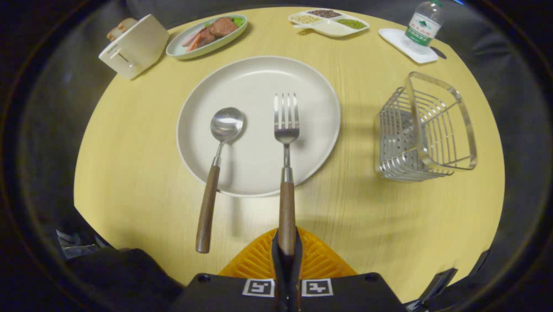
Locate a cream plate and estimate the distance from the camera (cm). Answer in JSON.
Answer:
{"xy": [260, 76], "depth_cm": 25.9}

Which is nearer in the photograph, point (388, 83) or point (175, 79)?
point (388, 83)

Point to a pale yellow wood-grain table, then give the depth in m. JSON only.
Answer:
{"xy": [374, 222], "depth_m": 0.181}

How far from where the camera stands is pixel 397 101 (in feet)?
0.481

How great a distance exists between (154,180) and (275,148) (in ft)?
0.664

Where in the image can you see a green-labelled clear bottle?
[423, 27]

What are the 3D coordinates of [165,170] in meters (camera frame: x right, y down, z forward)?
(-0.174, 0.023, 0.241)

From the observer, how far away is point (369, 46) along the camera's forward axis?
268 mm

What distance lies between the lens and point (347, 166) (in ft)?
0.682

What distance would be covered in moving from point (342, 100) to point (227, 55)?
0.252 meters

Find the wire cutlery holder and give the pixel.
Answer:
(424,129)

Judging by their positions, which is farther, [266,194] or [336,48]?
[336,48]

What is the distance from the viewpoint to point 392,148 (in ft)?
0.522

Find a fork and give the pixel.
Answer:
(286, 145)

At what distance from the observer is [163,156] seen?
0.250m

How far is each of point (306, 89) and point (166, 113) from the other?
0.813ft

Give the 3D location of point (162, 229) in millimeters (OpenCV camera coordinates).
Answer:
(-178, 124, 213)

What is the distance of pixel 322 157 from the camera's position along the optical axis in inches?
7.61

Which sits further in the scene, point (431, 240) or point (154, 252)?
point (154, 252)

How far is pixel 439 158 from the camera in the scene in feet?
0.622

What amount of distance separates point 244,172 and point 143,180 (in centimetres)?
19.2

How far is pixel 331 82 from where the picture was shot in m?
0.248
